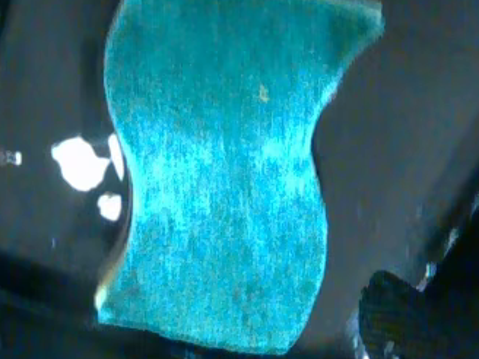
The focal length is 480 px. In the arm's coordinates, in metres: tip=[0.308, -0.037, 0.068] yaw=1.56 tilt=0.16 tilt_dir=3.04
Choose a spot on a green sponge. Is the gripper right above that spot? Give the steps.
Green sponge: at (234, 41)
Spot straight below the gripper: (166, 163)
Offset right in the picture ≈ 0.022 m
Offset up in the picture ≈ 0.041 m
Picture right, in the arm's axes = (cos(yaw), sin(yaw)) = (cos(1.56), sin(1.56)) = (0.011, 1.000)
Picture up, in the arm's axes = (-sin(yaw), cos(yaw)) = (-1.000, 0.011)
Move = offset right × picture right + offset up × picture up = 0.022 × (0.011, 1.000) + 0.041 × (-1.000, 0.011) = (-0.041, 0.022) m
New position = tip + move = (0.308, -0.037) + (-0.041, 0.022) = (0.267, -0.015) m
Length of the move = √((-0.041)² + 0.022²) = 0.047 m
Lined up (within 0.02 m)? 0.047 ≥ 0.02, so no
